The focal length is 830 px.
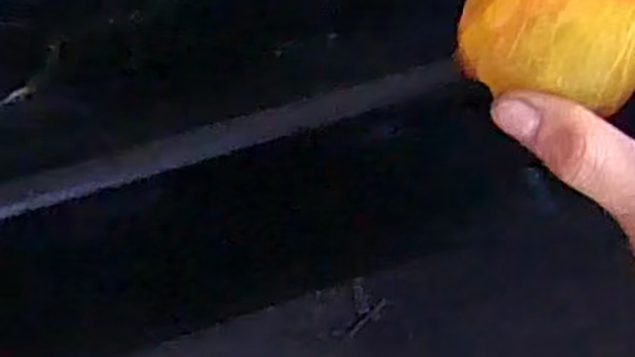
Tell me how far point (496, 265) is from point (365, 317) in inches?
4.02

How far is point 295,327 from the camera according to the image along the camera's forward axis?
61.7 cm

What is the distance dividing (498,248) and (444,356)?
8.6cm

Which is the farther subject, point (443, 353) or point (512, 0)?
point (443, 353)

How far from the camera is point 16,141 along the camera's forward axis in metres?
0.403

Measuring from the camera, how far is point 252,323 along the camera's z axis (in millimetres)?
622

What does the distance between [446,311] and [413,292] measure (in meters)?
0.027

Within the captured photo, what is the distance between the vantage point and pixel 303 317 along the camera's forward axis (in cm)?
61.7

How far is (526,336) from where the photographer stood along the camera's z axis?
0.582 m

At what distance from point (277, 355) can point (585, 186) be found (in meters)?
0.422

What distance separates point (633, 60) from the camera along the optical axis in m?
0.228

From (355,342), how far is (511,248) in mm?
132

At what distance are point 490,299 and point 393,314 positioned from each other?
0.071 m

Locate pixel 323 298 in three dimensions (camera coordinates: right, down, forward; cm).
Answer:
(0.5, 8.8, 61.8)

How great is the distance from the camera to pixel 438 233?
60.2 cm

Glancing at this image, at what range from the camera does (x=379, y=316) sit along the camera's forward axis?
607mm

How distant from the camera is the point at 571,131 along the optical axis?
224mm

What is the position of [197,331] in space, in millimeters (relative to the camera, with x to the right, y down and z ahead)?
(-85, 110, 625)

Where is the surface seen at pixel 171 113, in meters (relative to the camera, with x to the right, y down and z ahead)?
(-0.067, -0.031, 0.398)
